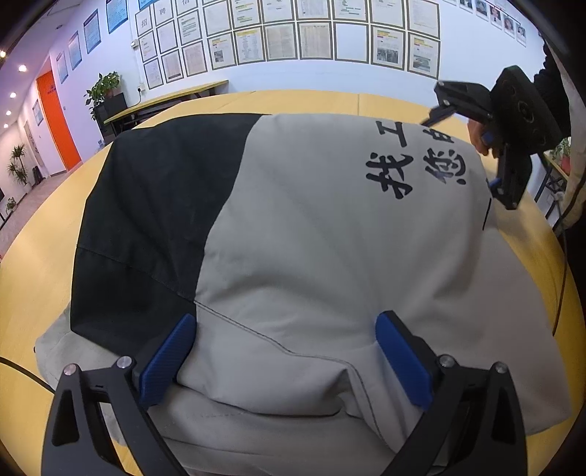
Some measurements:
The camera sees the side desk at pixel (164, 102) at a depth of 1.27 m.
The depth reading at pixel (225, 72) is 1.30 m.
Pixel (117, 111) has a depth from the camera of 1.56 m.
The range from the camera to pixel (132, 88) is 1.45 m.
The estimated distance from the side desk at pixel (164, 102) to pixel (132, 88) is 0.89 m.
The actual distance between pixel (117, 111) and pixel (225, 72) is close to 1.39 m.
